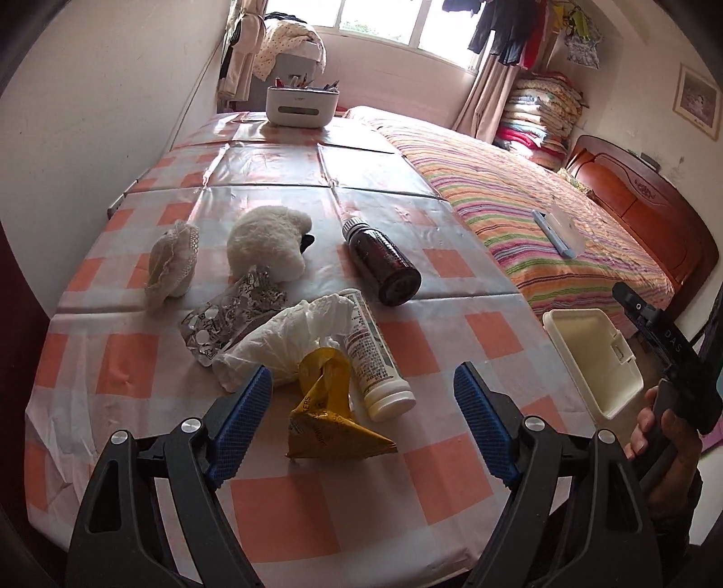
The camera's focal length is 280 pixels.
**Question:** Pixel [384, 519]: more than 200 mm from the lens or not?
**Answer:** no

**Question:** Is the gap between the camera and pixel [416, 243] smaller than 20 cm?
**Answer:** no

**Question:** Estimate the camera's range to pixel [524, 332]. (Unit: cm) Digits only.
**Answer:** 27.9

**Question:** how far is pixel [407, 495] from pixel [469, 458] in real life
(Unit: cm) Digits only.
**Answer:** 5.6

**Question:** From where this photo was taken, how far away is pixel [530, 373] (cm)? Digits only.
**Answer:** 23.8

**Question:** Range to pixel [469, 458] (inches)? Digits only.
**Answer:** 6.7

